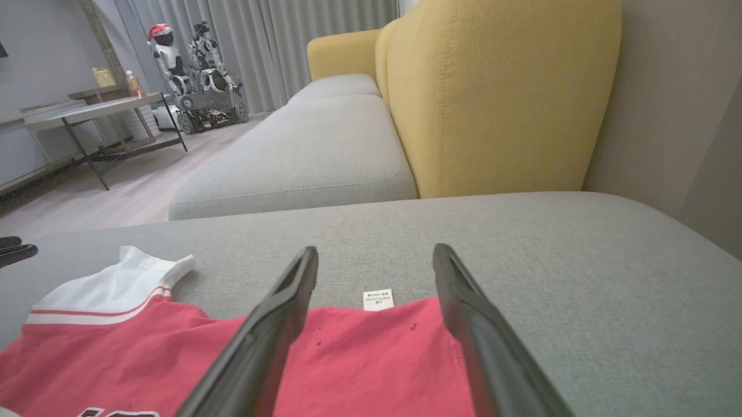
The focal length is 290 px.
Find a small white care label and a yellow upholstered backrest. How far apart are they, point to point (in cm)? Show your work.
Small white care label: pixel (377, 299), depth ≈ 24.9 cm
Yellow upholstered backrest: pixel (501, 64), depth ≈ 42.4 cm
Gap across the image ≈ 36.4 cm
Depth gap = 42.4 - 24.9 = 17.5 cm
Distance = √(gap across the image² + depth gap²) = √(36.4² + 17.5²) = 40.4 cm
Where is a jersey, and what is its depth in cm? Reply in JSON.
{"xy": [114, 351], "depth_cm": 22.4}
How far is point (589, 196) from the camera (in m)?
0.41
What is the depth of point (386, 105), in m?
1.43
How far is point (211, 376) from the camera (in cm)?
6.1
